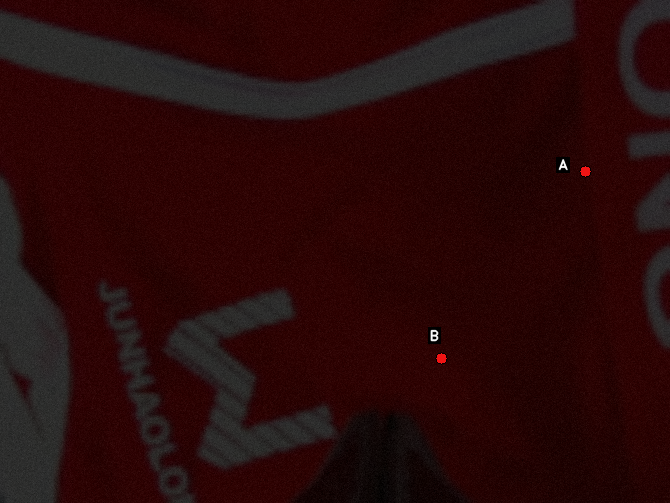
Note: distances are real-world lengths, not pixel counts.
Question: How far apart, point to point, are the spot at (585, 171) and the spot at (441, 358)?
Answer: 5.0 cm

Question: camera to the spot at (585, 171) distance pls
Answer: 17.8 cm

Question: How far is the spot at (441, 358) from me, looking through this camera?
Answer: 18.0 cm

